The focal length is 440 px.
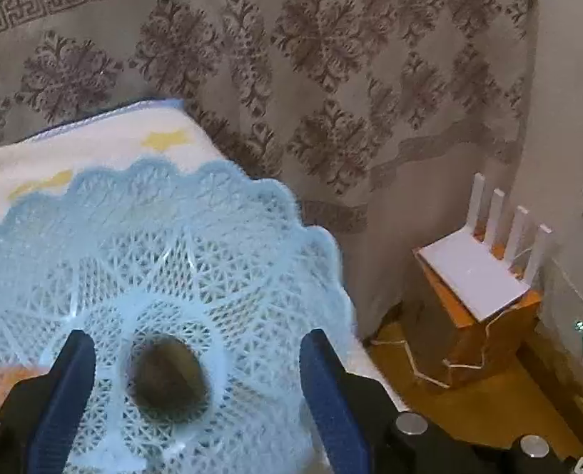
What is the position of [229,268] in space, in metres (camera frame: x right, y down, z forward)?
(-0.034, 0.017, 0.242)

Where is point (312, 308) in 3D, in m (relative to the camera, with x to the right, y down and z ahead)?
(0.010, 0.032, 0.196)

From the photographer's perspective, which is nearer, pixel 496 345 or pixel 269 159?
pixel 269 159

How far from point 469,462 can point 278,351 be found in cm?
13.2

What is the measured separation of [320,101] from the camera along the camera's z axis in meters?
0.574

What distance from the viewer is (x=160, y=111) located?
0.454 meters

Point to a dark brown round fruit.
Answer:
(167, 380)

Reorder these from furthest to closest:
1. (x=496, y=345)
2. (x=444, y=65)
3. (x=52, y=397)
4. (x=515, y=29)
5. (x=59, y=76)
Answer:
1. (x=496, y=345)
2. (x=444, y=65)
3. (x=515, y=29)
4. (x=59, y=76)
5. (x=52, y=397)

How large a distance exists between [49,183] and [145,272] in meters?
0.162

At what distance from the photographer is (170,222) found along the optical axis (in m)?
0.257

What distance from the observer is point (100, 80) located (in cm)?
50.7

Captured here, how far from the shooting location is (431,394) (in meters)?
0.936

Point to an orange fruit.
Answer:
(10, 377)

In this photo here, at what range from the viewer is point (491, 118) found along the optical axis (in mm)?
809

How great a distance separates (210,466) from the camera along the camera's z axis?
158 millimetres

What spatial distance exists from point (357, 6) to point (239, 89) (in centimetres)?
18.6

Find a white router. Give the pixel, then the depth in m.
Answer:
[484, 276], 0.857 m

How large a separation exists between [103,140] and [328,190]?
352 mm

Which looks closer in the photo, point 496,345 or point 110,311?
point 110,311

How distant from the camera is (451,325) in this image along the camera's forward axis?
0.831 metres
